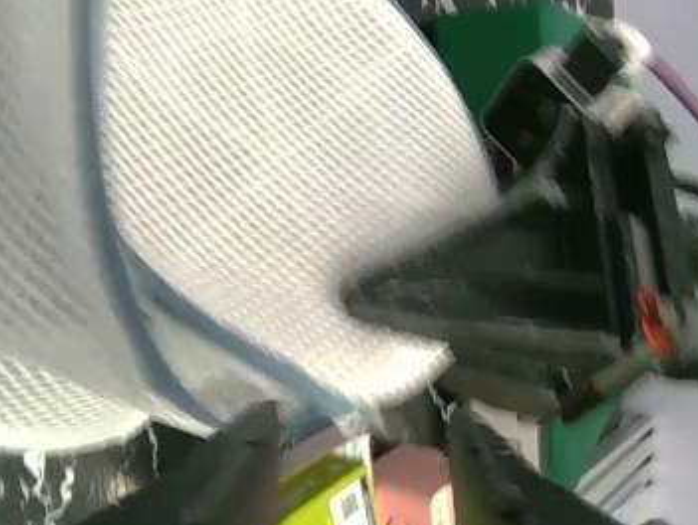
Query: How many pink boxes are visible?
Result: Just one.
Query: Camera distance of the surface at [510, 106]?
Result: 33 centimeters
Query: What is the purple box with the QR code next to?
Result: The box is yellow-green, beside a pink one.
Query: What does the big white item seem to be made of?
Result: It seems to be made of mesh fabric.
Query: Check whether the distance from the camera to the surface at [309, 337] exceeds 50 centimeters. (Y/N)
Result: N
